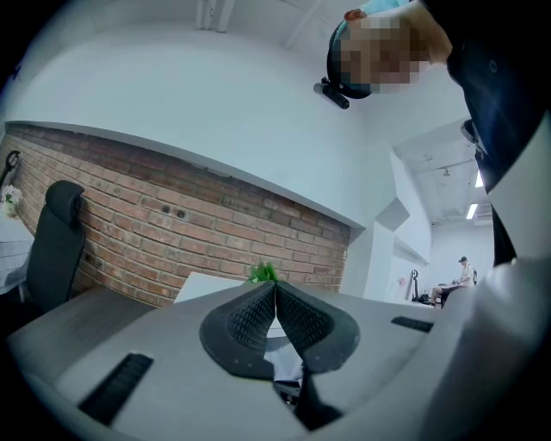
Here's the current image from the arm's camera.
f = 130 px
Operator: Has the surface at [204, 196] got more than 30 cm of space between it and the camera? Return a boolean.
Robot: true
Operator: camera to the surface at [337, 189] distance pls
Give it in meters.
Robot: roughly 0.693 m
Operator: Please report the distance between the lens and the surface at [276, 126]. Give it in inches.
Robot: roughly 22.4 in
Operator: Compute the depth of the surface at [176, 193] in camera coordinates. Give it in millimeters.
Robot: roughly 476 mm
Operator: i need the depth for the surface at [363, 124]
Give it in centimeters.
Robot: roughly 105.0 cm
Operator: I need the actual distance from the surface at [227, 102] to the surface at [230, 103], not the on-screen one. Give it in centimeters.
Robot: roughly 1.7 cm
